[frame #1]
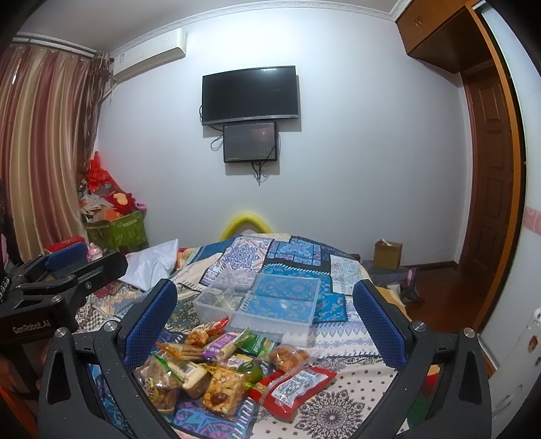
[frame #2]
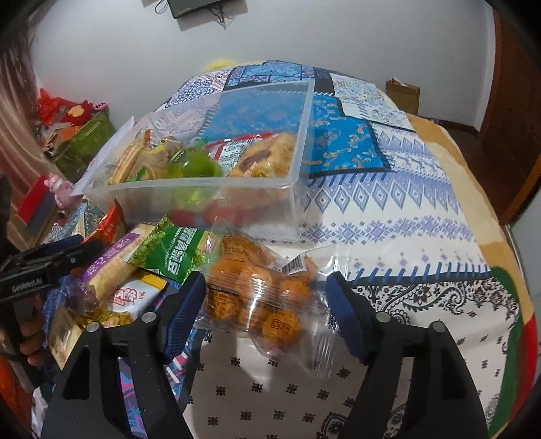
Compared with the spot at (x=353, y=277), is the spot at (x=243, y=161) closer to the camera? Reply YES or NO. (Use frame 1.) NO.
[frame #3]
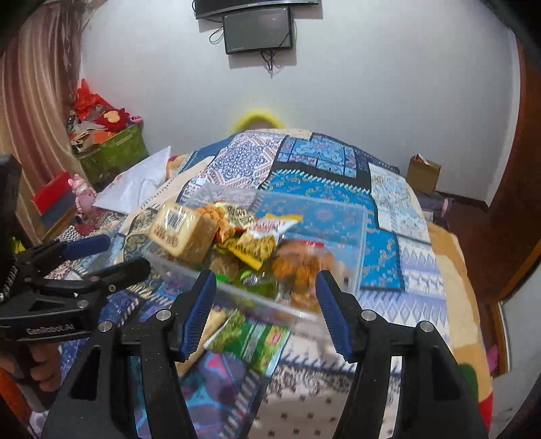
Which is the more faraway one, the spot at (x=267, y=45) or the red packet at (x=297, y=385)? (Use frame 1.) spot at (x=267, y=45)
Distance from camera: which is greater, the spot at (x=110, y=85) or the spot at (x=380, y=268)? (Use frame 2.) spot at (x=110, y=85)
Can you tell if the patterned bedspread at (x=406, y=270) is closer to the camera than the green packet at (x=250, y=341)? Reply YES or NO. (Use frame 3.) NO.
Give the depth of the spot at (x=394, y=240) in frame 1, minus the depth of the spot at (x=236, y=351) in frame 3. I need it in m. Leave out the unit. 1.34
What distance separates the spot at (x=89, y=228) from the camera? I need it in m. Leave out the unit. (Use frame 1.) 1.31
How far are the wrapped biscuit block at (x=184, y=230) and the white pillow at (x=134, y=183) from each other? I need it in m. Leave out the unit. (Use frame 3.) 0.77
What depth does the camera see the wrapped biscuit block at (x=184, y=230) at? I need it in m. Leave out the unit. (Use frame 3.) 0.21
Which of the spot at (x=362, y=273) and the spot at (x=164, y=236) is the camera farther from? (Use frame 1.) spot at (x=164, y=236)
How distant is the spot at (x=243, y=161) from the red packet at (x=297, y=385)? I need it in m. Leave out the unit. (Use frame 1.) 1.41
